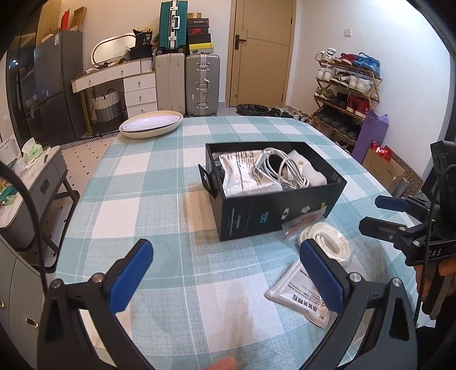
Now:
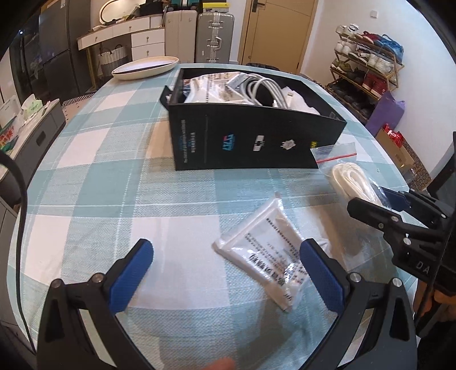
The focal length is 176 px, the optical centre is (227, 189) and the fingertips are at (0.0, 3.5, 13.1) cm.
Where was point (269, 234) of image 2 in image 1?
[302, 279]
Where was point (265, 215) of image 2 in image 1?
[298, 267]
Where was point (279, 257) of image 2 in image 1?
[310, 293]
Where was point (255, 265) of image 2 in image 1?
[297, 302]
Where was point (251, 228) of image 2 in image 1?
[290, 278]
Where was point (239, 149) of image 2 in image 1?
[270, 220]
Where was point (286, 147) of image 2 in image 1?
[304, 211]
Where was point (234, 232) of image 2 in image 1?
[279, 284]
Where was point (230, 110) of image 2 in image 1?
[268, 197]
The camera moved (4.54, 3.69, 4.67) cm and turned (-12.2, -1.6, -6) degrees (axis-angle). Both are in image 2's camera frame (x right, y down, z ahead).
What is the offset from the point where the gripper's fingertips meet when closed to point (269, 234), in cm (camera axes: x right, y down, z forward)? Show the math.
Same point in image 1: (302, 279)
Lens distortion: too large to triangulate
Depth: about 12.9 cm
Right of the camera: about 3.2 cm
Down from the camera: about 3.5 cm
From the fingertips = (right, down, depth) - fingertips = (3.2, 3.5, 12.9) - (0.0, 3.5, 13.1) = (3.2, 0.0, -0.2) cm
Would closing now pinch that exact spot? maybe
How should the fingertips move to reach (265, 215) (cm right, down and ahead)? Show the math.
Same point in image 1: (298, 267)
Lens distortion: too large to triangulate
Depth: about 13.2 cm
Right of the camera: about 3.0 cm
Down from the camera: about 2.0 cm
From the fingertips = (right, down, depth) - fingertips = (3.0, 2.0, 13.2) - (0.0, 3.5, 13.1) = (3.0, -1.5, 0.1) cm
Would closing now pinch that exact spot? maybe
